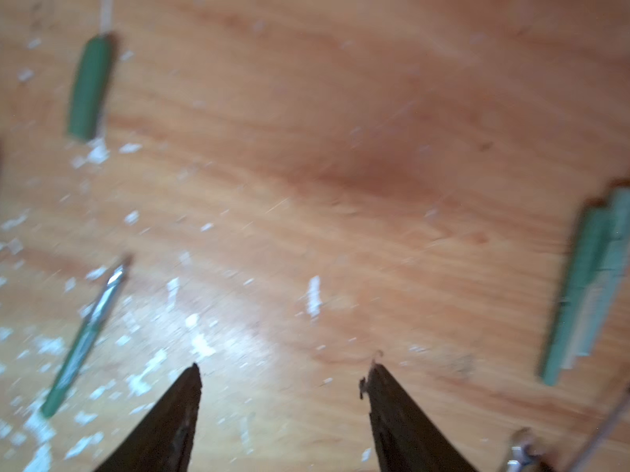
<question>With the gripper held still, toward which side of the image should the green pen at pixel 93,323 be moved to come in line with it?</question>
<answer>right</answer>
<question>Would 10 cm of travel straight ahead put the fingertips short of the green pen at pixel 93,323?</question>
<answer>no</answer>
